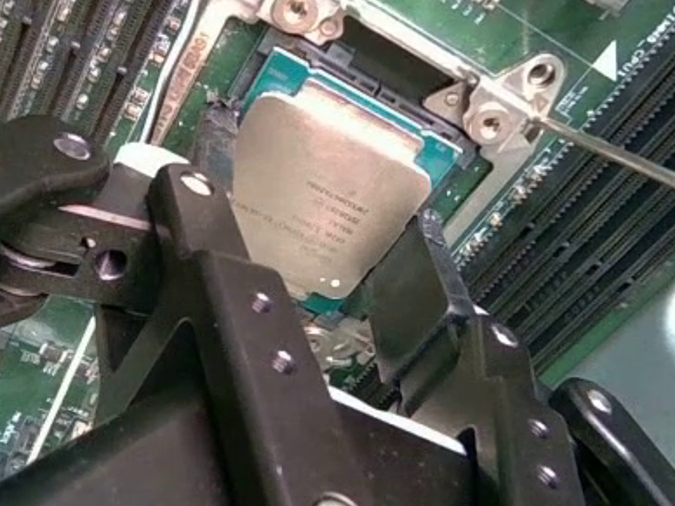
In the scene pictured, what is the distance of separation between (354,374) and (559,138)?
0.264 feet

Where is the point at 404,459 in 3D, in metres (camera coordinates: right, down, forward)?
(0.008, 0.025, 0.086)

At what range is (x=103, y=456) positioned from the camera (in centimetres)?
6.2

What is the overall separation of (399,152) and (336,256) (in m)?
0.028

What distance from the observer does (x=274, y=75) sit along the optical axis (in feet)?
0.446

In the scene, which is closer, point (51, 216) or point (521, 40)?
point (51, 216)

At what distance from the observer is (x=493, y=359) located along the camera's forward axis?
4.53 inches

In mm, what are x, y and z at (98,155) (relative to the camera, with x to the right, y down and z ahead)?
(-37, -15, 103)

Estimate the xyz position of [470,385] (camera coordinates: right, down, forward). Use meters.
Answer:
(0.021, 0.021, 0.111)

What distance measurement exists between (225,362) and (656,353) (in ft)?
0.443

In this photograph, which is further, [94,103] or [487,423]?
[94,103]

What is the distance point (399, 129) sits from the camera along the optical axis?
0.144 metres

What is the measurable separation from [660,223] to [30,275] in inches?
5.44

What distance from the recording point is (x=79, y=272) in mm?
102

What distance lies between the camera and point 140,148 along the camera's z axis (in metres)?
0.122

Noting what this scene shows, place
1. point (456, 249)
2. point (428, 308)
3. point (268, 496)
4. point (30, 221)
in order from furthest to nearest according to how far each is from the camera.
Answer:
point (456, 249), point (428, 308), point (30, 221), point (268, 496)

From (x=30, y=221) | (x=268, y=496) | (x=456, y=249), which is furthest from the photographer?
(x=456, y=249)

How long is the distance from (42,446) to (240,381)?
15.9 centimetres

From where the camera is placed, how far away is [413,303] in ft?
0.450

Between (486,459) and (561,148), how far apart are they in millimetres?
85

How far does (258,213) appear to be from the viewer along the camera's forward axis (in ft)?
0.491

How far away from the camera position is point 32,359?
183 millimetres
